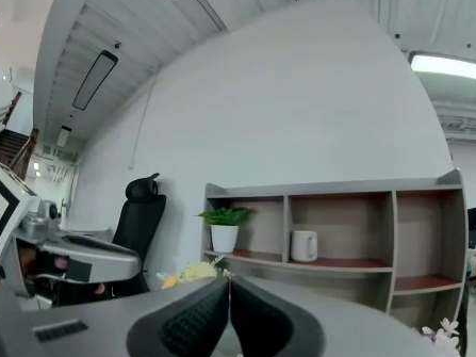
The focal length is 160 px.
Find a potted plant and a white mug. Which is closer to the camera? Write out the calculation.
Potted plant: pixel (225, 222), depth ≈ 57.0 cm
White mug: pixel (305, 241), depth ≈ 43.9 cm
Compare the depths: 43.9 < 57.0
Answer: white mug
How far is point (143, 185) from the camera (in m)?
0.901
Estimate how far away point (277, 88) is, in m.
0.687
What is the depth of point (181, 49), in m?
1.340
